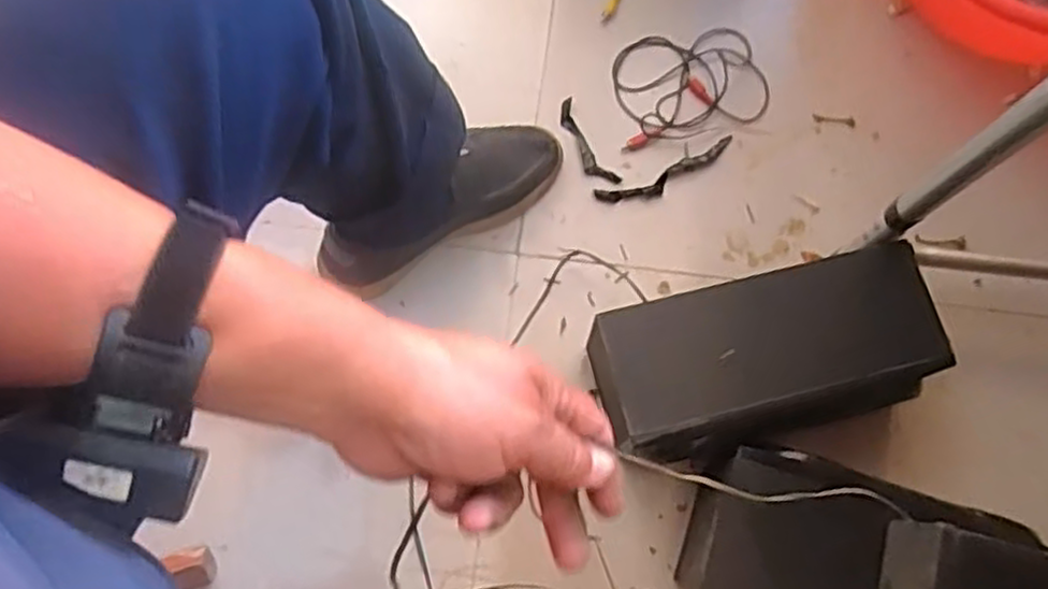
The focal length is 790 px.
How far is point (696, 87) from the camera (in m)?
0.823
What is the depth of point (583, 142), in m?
0.811
